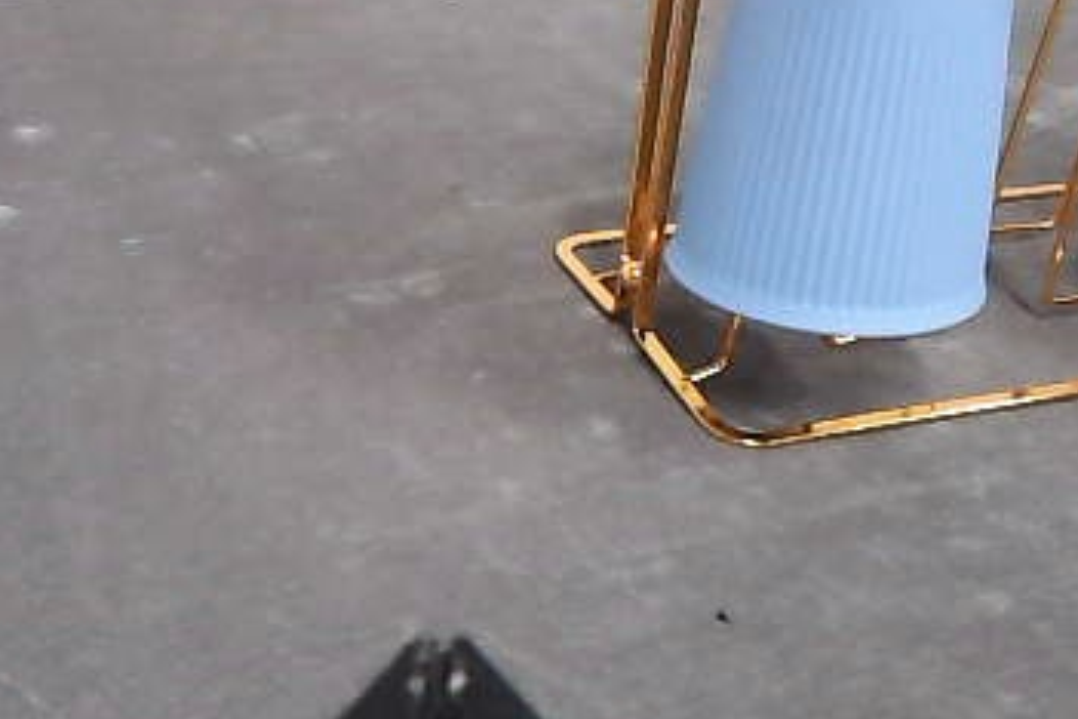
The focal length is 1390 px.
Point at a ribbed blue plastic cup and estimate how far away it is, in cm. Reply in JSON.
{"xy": [833, 204], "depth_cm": 32.9}
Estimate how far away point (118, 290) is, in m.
0.427
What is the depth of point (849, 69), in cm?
31.5
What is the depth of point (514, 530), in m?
0.337
